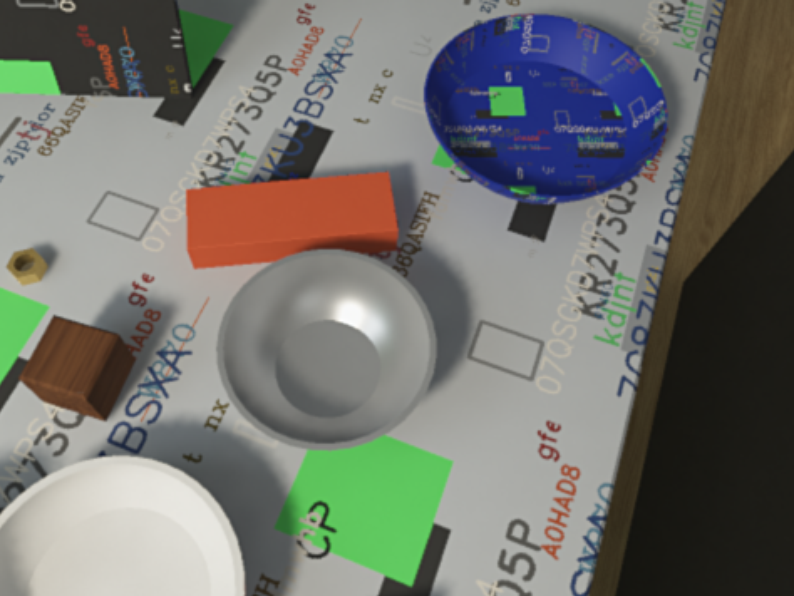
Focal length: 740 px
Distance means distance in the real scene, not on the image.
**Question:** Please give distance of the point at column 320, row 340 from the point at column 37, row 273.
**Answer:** 14.9 cm

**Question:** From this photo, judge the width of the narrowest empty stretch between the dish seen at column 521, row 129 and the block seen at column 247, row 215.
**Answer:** 3.0 cm

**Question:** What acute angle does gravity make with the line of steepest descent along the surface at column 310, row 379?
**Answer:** 90°

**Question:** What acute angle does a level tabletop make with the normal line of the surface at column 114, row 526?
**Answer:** 90°

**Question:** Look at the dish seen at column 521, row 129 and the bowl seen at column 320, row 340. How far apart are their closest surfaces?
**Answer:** 7.1 cm

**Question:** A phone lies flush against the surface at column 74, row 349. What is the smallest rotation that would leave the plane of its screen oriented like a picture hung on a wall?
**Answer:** 90°

